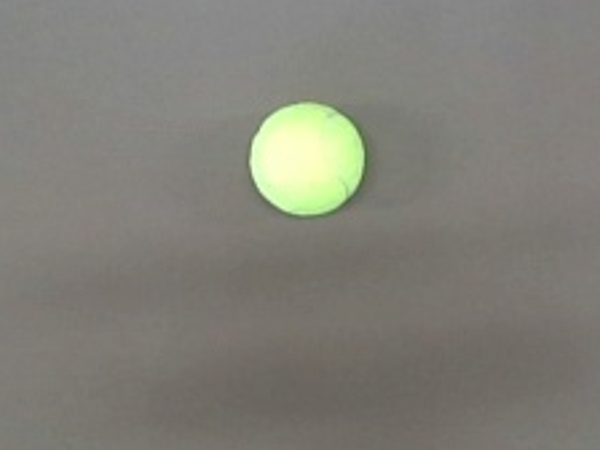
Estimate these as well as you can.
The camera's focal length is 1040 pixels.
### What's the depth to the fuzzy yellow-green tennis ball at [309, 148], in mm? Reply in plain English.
From the viewpoint of this photo, the fuzzy yellow-green tennis ball at [309, 148] is 590 millimetres away.

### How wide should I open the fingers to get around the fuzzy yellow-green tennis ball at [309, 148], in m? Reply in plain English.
A gripper closing on the fuzzy yellow-green tennis ball at [309, 148] needs an opening of about 0.065 metres.

